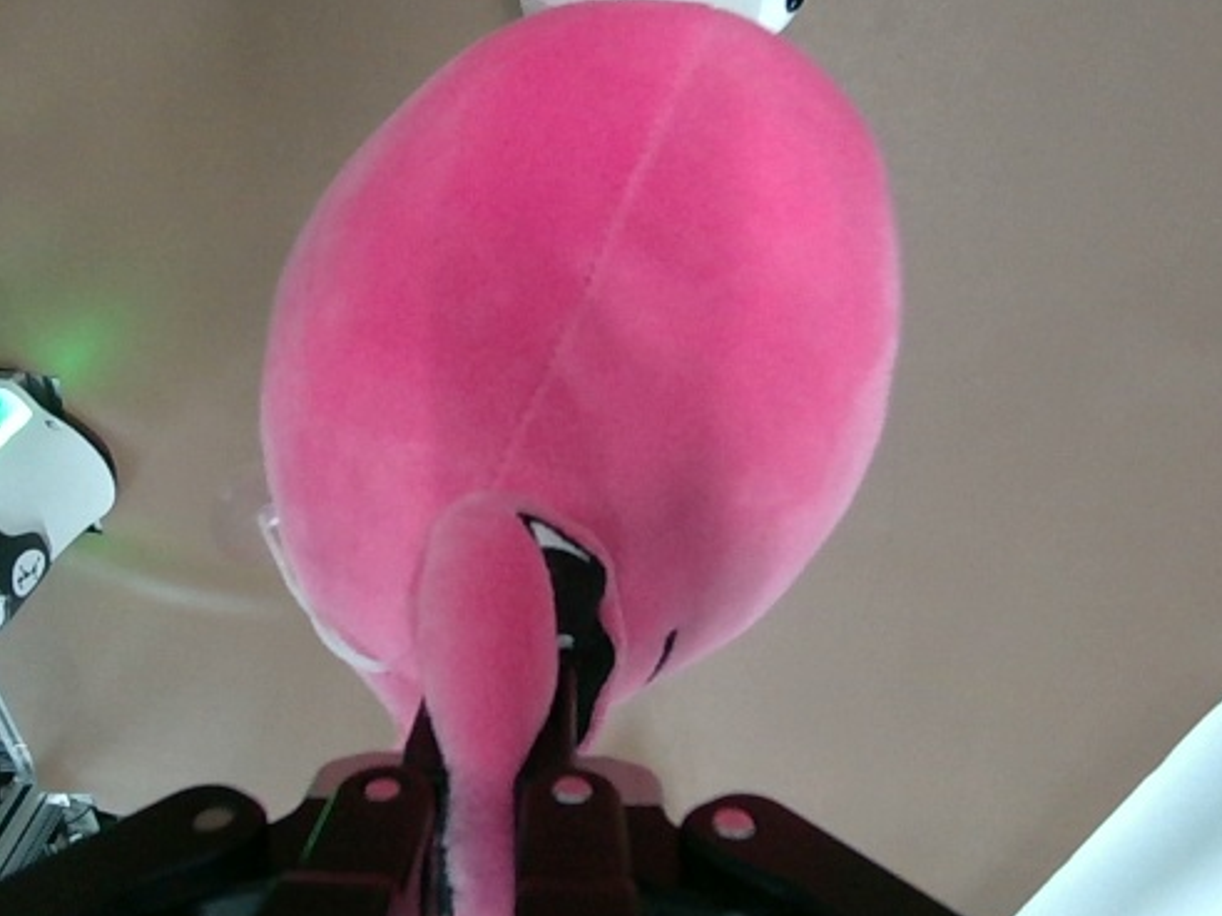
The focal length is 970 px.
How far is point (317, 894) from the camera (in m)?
0.093
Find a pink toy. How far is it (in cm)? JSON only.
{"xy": [586, 337], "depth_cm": 16.4}
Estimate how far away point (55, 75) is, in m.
0.568
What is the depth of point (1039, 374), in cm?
59.6
